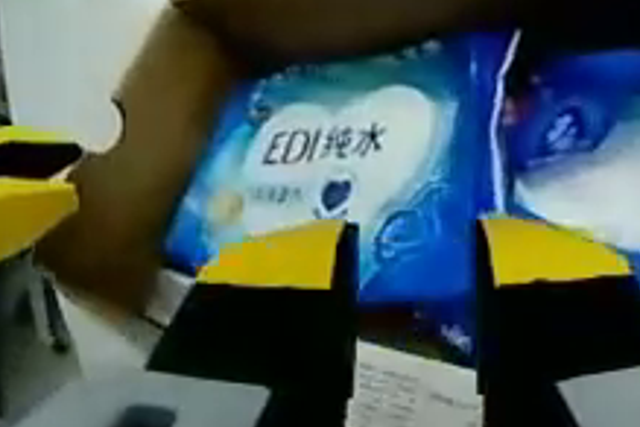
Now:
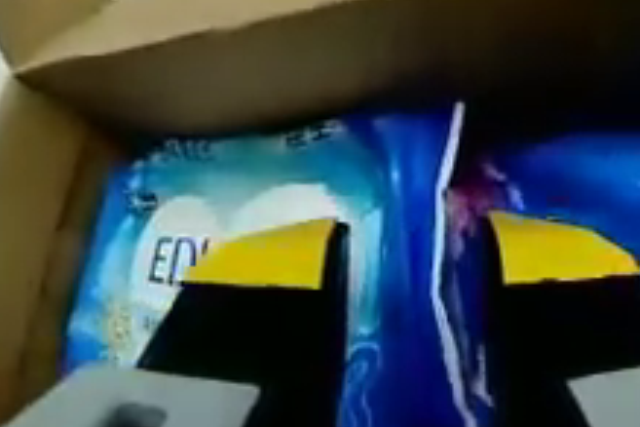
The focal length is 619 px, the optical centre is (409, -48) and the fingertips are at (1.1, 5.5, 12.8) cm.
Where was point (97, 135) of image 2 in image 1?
[227, 58]
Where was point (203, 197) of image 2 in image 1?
[314, 102]
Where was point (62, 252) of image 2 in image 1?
[186, 144]
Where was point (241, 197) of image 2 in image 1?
[349, 98]
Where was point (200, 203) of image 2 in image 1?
[311, 106]
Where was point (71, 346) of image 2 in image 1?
[178, 221]
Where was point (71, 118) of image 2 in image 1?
[211, 40]
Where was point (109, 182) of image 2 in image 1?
[233, 95]
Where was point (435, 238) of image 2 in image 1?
[493, 113]
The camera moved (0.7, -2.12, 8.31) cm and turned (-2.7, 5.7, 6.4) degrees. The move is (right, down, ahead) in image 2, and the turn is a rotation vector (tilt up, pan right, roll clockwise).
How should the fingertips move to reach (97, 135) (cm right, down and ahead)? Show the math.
Same point in image 1: (227, 58)
Lens distortion: too large to triangulate
Depth by eye ~ 22.2 cm
Right of the camera ~ -12.7 cm
Down from the camera ~ 7.5 cm
From the fingertips = (right, down, depth) - fingertips = (-12.7, 7.5, 22.2) - (1.1, 5.5, 12.8) = (-13.8, 2.0, 9.4) cm
Is that point where the fingertips would close? no
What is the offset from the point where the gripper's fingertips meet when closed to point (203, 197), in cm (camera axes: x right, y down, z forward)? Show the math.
Same point in image 1: (314, 102)
Lens distortion: too large to triangulate
Depth by eye ~ 18.4 cm
Right of the camera ~ -6.8 cm
Down from the camera ~ 8.1 cm
From the fingertips = (right, down, depth) - fingertips = (-6.8, 8.1, 18.4) - (1.1, 5.5, 12.8) = (-7.9, 2.6, 5.6) cm
Is that point where the fingertips would close? no
